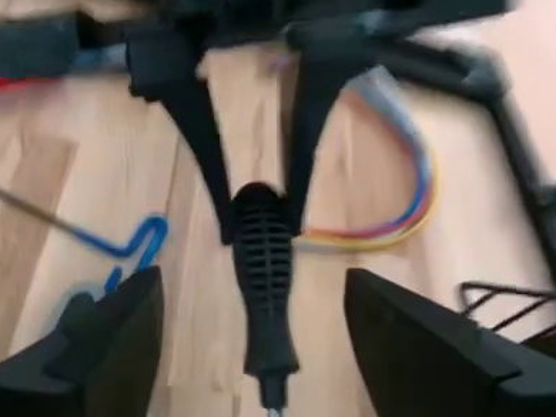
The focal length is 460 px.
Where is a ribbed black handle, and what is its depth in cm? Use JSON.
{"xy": [263, 252], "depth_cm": 19.1}
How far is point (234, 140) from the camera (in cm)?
37.9
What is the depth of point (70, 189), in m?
0.311
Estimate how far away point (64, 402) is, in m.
0.053
